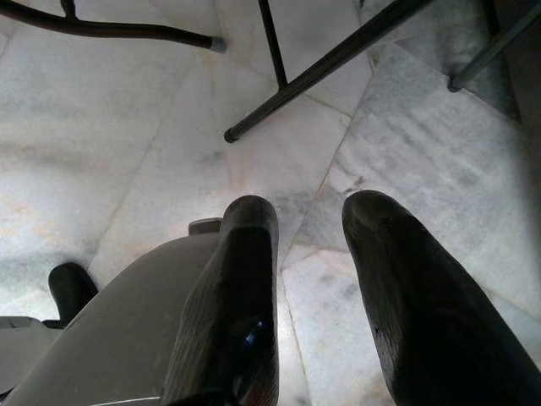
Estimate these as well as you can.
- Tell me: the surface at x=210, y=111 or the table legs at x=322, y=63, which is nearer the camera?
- Weighing the surface at x=210, y=111 against the table legs at x=322, y=63 for camera distance, the nearer is the table legs at x=322, y=63.
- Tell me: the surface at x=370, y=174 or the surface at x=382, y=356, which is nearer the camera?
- Weighing the surface at x=370, y=174 against the surface at x=382, y=356 for camera distance, the nearer is the surface at x=382, y=356.
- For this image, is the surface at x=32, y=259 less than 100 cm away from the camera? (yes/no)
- Yes.
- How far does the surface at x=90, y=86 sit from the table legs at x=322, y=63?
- A straight line from the table legs at x=322, y=63 to the surface at x=90, y=86 would be 46.1 cm long.
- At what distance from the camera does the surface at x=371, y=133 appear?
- In camera coordinates, the surface at x=371, y=133 has a depth of 64.9 cm.
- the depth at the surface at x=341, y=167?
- The z-distance from the camera to the surface at x=341, y=167 is 64.6 cm.
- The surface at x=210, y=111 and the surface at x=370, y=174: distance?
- The surface at x=210, y=111 and the surface at x=370, y=174 are 32.6 cm apart.
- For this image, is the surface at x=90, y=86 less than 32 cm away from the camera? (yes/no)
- No.
